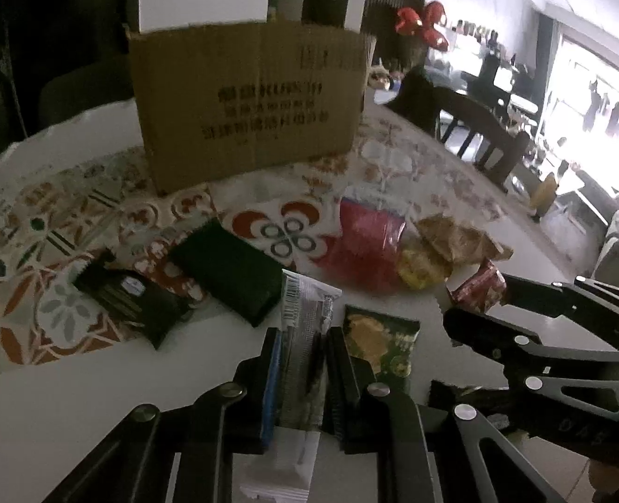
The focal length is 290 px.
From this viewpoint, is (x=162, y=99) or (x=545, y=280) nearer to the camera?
(x=162, y=99)

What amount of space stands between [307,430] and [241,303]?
9.5 cm

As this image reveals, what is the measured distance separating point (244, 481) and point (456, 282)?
204 millimetres

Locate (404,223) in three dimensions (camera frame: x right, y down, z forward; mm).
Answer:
(80, -24, 231)

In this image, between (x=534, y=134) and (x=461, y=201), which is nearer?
(x=461, y=201)

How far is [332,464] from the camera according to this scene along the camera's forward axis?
0.380 feet

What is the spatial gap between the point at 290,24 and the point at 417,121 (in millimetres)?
548

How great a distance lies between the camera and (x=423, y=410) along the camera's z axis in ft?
0.225

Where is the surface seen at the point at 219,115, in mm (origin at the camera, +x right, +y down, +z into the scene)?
(-76, -117, 217)

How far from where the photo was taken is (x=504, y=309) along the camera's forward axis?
0.199 m

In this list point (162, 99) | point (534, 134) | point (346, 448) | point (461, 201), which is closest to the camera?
point (346, 448)

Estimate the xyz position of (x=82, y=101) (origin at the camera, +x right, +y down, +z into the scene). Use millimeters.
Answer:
(-501, -343, 422)

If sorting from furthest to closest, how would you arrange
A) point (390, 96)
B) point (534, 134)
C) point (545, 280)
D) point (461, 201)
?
point (534, 134), point (390, 96), point (461, 201), point (545, 280)

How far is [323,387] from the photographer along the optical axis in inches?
4.11

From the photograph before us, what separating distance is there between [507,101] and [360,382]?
3.911 metres

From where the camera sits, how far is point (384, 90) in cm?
196.8

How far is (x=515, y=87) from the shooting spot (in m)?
2.597

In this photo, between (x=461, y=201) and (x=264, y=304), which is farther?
(x=461, y=201)

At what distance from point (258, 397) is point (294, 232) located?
0.167 m

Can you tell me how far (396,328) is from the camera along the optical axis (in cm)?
17.0

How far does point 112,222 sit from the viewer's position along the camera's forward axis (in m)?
0.214

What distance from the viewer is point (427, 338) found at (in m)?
0.174

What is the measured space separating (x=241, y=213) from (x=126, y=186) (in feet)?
0.456
